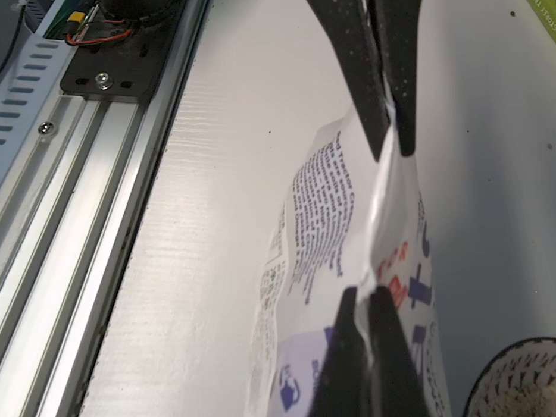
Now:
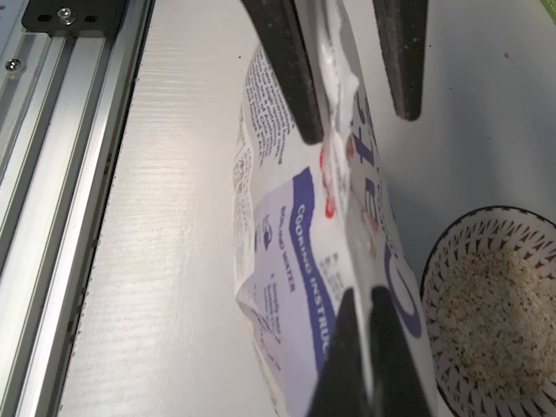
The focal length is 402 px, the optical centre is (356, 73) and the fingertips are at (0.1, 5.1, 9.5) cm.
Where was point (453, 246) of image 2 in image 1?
[495, 380]
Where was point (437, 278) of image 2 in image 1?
[476, 416]
